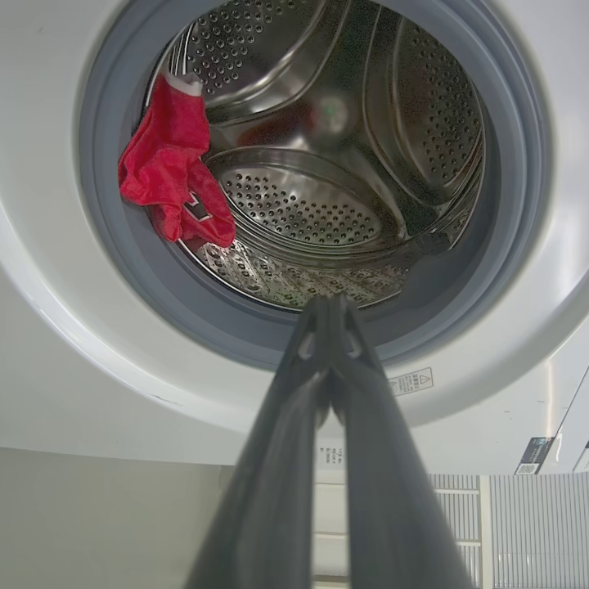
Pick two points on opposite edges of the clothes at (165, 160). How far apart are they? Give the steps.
Actual size ≈ 14.4 cm
Endpoints: (150, 94), (185, 241)
Size in pixels = √((185 - 150)² + (241 - 94)²) = 151 px
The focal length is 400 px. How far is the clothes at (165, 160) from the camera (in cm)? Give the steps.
Depth = focal length × actual size / size in pixels = 400 × 14.4 / 151 = 38.1 cm
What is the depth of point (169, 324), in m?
0.383
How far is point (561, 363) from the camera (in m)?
0.362
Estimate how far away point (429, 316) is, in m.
0.371
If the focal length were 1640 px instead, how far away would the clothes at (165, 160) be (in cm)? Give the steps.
Depth = focal length × actual size / size in pixels = 1640 × 14.4 / 151 = 156.4 cm
